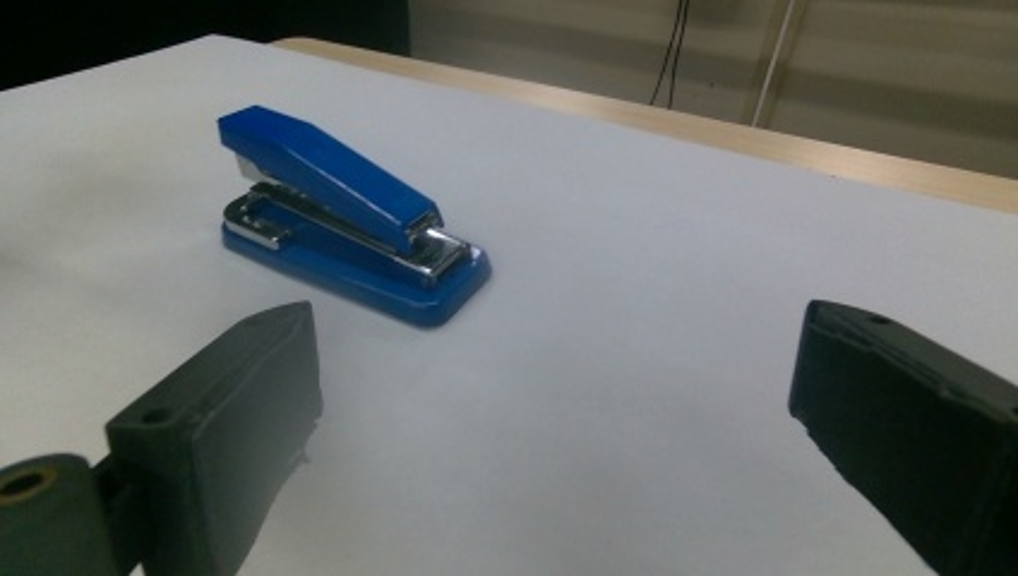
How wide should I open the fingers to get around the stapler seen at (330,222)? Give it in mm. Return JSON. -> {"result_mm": 57}
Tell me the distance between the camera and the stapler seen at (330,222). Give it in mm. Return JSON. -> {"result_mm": 229}
